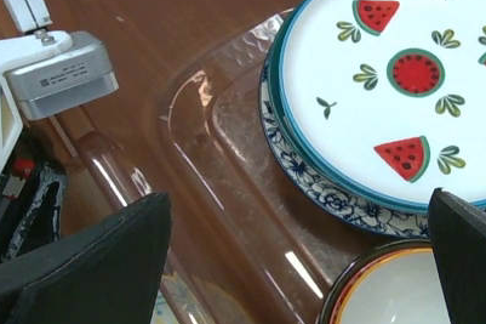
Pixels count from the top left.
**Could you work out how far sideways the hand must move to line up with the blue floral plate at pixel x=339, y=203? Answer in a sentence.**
The arm's lateral step to align the jaws with the blue floral plate at pixel x=339, y=203 is 1.0 inches to the right.

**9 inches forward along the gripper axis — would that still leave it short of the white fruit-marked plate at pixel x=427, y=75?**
no

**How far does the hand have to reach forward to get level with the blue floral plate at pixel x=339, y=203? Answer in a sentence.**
Measured along the approach axis, the fingertips are short of the blue floral plate at pixel x=339, y=203 by 3.8 inches.

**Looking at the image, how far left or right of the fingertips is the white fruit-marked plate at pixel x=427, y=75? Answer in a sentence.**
The lateral shift required before the jaws line up with the white fruit-marked plate at pixel x=427, y=75 is 3.6 inches to the right.

